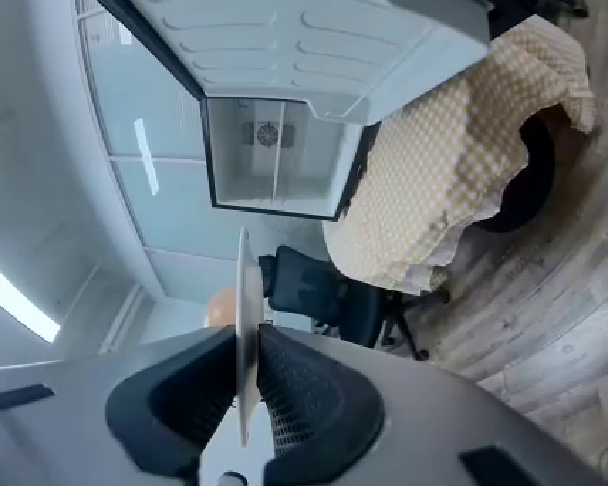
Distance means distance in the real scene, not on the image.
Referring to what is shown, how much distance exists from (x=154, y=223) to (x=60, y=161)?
1.162 metres

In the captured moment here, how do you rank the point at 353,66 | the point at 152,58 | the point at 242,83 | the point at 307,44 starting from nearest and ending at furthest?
the point at 307,44 < the point at 353,66 < the point at 242,83 < the point at 152,58

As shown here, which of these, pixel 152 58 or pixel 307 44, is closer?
pixel 307 44

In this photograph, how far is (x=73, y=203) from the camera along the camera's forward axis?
1448mm

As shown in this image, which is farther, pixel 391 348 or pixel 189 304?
pixel 189 304

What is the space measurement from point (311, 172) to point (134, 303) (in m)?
3.015

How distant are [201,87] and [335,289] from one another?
56.95 inches

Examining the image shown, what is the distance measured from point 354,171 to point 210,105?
17.81 inches

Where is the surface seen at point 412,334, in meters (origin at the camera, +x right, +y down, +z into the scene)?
(0.722, 0.592, 1.362)

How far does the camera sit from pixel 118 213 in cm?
160.5

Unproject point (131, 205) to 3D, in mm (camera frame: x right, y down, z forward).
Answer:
(-1584, -332, 1558)

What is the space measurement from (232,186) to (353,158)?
0.440 meters

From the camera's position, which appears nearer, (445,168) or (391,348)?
(445,168)

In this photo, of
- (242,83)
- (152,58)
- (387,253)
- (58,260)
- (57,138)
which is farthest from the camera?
(58,260)

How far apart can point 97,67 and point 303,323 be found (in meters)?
3.129

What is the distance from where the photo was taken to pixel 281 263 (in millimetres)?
1627

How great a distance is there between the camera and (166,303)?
2.728 m

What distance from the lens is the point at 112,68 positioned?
759mm

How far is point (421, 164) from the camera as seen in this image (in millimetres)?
390

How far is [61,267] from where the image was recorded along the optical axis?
5.360 ft

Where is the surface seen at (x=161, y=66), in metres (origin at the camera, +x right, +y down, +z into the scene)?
(-0.791, -1.063, 0.839)

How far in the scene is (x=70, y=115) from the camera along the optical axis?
86.2 centimetres

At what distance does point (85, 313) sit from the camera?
1.931 meters
